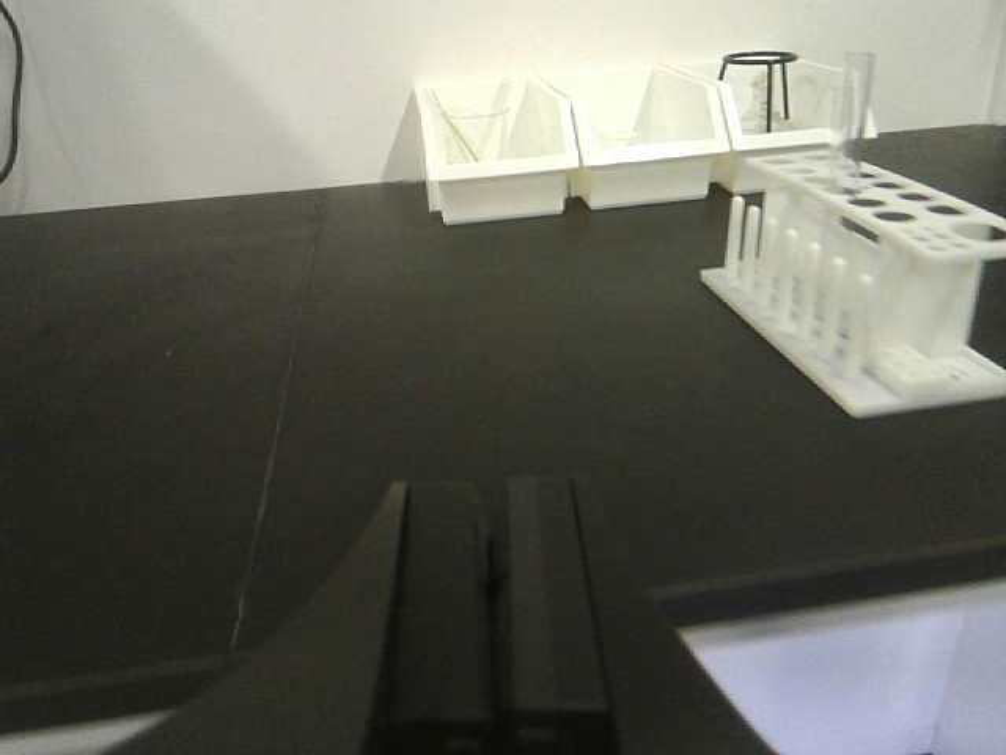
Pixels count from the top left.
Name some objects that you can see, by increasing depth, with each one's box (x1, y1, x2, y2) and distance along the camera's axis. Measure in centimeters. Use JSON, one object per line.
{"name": "white test tube rack", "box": [701, 151, 1006, 417], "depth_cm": 45.7}
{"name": "white plastic bin", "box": [673, 60, 843, 193], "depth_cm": 89.2}
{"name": "white plastic bin", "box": [415, 79, 578, 225], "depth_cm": 94.1}
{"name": "white plastic bin", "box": [545, 68, 729, 209], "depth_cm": 97.4}

